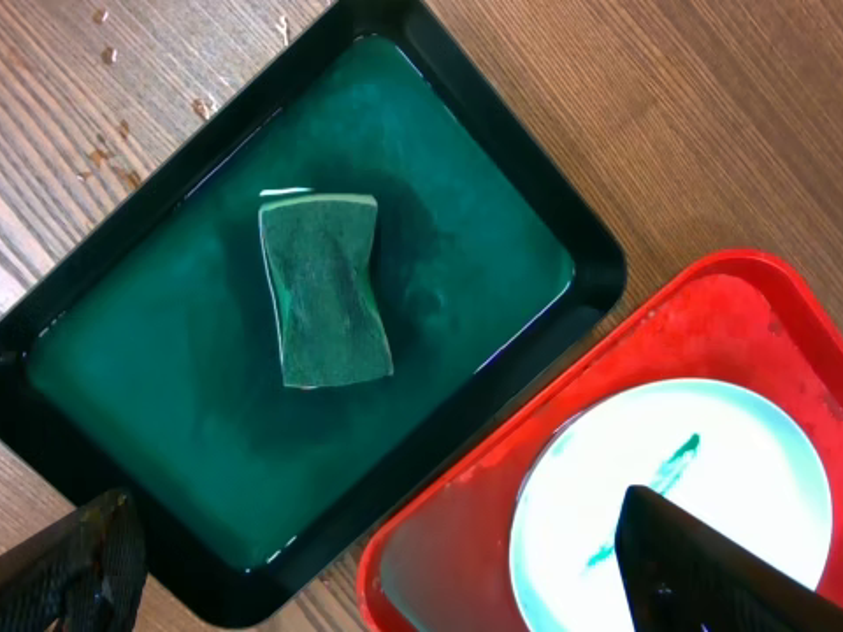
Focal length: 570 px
Input: To aim at the black tray at (234, 597), where should the TCP go, across and up or down?
A: 7.7 cm to the left, 19.1 cm up B: 7.7 cm to the right, 19.1 cm up C: 7.7 cm to the left, 19.1 cm down D: 7.7 cm to the right, 19.1 cm down
Output: C
Input: Must the jaws be moved left so they line up with the green sponge at (317, 227)?
A: No B: Yes
Output: B
Input: How far is it, along the gripper's heading, from the fingertips to the green sponge at (317, 227)?
A: 10.6 cm B: 50.5 cm C: 17.9 cm D: 30.0 cm
Output: C
Input: How far does the TCP still need to travel forward to reach the level of the black tray at (234, 597)?
A: 4.9 cm B: 2.9 cm C: 8.0 cm D: 13.2 cm
Output: D
